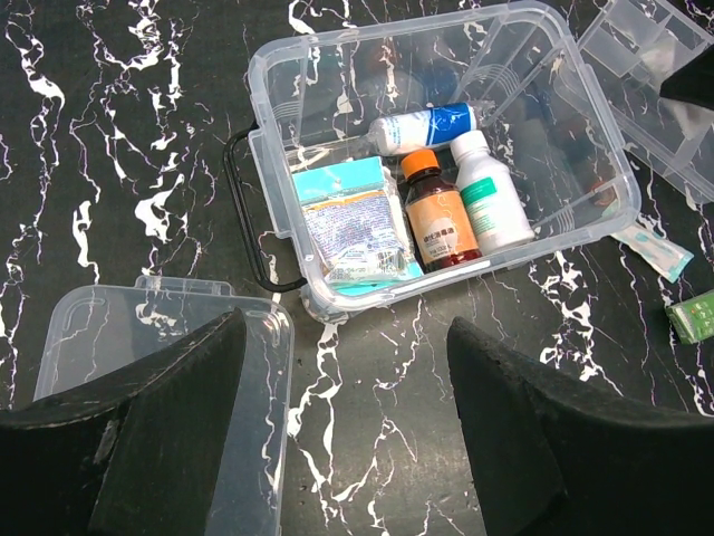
How far away from the viewer does the white bottle @ (x=489, y=195) sit?

About 34.1 cm.

Measure the sideways offset of the orange cap from the jaws.

5.8 cm to the right.

how far ahead of the gripper tips is the lid @ (x=472, y=140) along its axis

About 23.2 cm.

